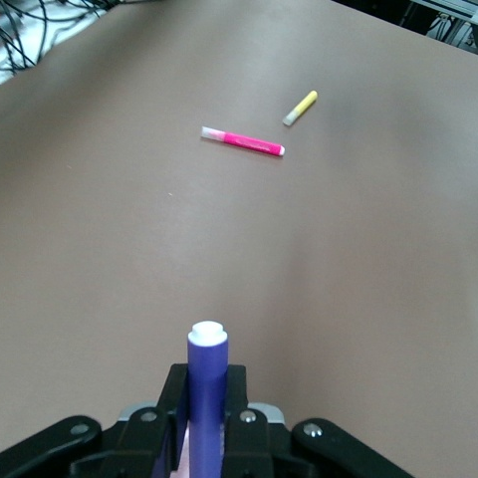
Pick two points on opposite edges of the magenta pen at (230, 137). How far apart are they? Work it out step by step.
Physical size: about 13.7 cm
Opposite edges: (201, 130), (284, 151)
Size in the image = sqrt((284 - 201)^2 + (151 - 130)^2) = 86 px
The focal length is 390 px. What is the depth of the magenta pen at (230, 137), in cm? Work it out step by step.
Distance from the camera = focal length * physical size / size in the image = 390 * 13.7 / 86 = 62.1 cm
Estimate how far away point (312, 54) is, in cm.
90.5
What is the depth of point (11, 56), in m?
0.620
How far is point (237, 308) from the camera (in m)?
0.431
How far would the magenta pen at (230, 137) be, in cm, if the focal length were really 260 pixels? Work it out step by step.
Distance from the camera = focal length * physical size / size in the image = 260 * 13.7 / 86 = 41.4 cm
